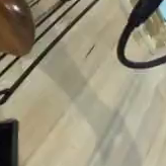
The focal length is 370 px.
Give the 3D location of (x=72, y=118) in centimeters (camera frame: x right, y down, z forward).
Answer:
(-1.7, 5.3, 56.4)

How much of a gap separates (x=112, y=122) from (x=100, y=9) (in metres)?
0.22

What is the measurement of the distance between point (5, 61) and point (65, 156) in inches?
6.33

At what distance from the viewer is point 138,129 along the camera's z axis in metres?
0.72

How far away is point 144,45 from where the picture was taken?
850 millimetres

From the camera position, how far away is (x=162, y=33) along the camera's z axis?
0.84 meters

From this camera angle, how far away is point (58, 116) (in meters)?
0.54

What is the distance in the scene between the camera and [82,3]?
2.242 ft

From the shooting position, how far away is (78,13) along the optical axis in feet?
2.17

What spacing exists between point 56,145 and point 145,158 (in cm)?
25.5

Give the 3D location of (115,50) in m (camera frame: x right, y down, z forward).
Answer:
(0.061, -0.063, 0.735)

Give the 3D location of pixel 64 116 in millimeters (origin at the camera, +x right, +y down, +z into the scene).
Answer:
(-28, 50, 548)

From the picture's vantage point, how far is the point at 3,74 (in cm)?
46.5

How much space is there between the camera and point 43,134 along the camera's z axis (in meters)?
0.50

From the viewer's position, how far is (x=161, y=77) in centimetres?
87.5
